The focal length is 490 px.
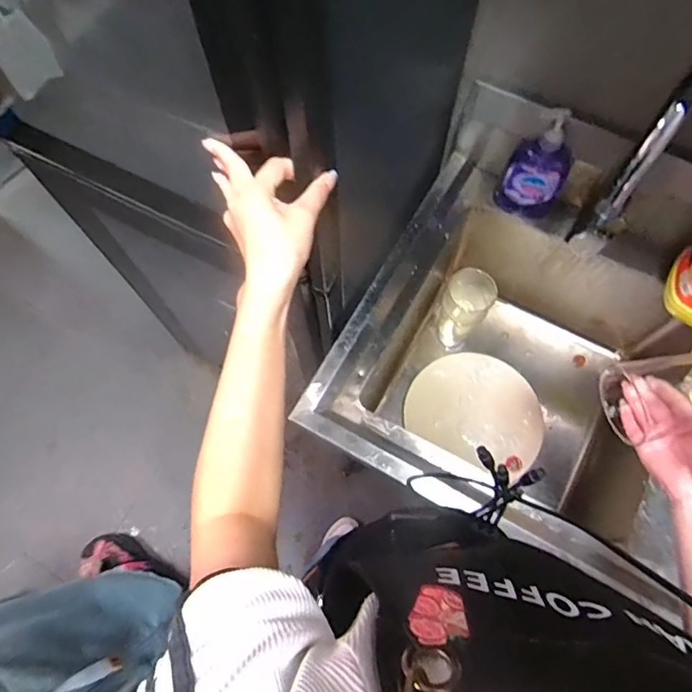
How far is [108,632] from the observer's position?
81.7 centimetres

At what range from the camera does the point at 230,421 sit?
39.4cm

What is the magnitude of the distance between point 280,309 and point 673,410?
44.5cm

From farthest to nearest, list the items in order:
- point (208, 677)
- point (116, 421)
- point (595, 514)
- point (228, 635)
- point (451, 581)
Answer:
point (116, 421)
point (595, 514)
point (451, 581)
point (228, 635)
point (208, 677)

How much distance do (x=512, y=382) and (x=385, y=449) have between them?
1.328 feet

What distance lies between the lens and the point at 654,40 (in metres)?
0.635

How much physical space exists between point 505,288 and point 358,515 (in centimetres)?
79.2

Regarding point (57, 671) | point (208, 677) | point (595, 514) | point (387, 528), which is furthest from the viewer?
point (595, 514)

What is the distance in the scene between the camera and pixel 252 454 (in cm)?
39.1

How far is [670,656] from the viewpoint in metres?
0.250

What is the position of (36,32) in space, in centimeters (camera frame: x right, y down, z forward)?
(-121.3, -122.7, 192.3)

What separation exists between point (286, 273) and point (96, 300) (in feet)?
5.392

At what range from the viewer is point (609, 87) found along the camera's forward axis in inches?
28.66

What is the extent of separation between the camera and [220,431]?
39.3 centimetres

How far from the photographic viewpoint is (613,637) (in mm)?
258

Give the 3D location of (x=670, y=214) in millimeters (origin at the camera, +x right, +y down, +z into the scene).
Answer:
(524, -211, 792)

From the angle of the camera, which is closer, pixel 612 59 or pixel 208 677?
pixel 208 677

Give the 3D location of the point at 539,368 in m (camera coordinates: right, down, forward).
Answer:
(0.414, 0.048, 1.050)

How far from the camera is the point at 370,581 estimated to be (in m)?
0.486

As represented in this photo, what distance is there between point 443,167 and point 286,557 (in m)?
1.104

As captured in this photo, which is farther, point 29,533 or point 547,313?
point 29,533

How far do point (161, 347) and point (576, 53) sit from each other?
145.3 cm
